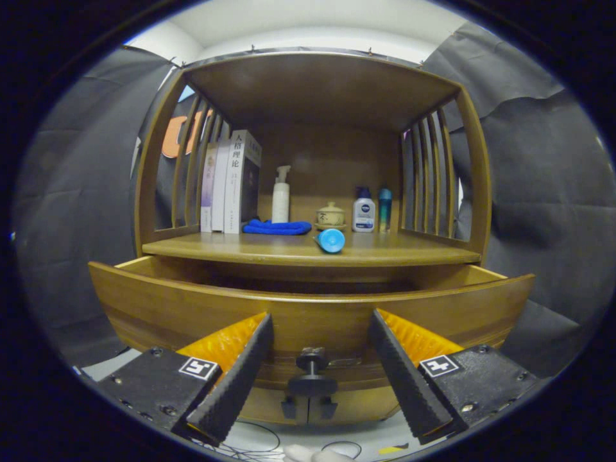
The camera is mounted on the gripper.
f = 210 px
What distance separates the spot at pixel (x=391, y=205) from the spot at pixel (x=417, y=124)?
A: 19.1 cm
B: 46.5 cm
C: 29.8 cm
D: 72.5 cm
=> C
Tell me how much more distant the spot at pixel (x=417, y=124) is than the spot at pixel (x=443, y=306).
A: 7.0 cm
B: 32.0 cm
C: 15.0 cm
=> B
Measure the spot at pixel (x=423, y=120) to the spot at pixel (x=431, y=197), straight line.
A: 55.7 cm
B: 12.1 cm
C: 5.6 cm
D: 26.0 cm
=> D
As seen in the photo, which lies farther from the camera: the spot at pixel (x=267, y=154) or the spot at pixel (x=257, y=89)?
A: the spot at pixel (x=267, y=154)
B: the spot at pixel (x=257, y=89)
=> A
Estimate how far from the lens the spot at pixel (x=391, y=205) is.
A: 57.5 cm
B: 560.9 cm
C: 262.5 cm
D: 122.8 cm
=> A
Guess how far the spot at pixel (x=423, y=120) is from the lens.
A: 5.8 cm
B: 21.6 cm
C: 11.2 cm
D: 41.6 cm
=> D
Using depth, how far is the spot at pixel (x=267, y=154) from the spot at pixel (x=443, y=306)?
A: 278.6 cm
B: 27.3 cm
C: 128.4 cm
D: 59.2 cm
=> D
